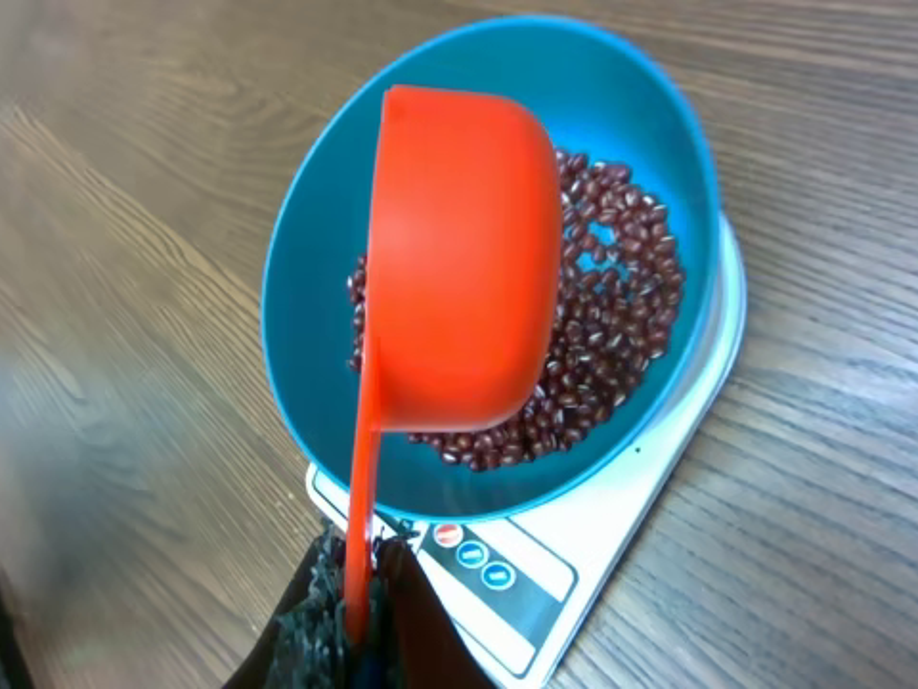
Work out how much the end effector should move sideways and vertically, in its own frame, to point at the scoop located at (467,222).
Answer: 14 millimetres to the right, then 48 millimetres up.
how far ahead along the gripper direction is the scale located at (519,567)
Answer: Around 121 millimetres.
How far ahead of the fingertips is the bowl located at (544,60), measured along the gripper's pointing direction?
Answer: Around 160 millimetres.
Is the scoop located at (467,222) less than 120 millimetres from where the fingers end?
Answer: Yes.
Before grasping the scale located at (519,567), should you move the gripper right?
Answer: Yes.
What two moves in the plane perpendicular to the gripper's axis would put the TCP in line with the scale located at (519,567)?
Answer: 58 millimetres to the right, then 119 millimetres down.
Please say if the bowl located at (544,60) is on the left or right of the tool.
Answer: Right.
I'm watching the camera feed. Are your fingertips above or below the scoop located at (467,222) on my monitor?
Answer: Below.
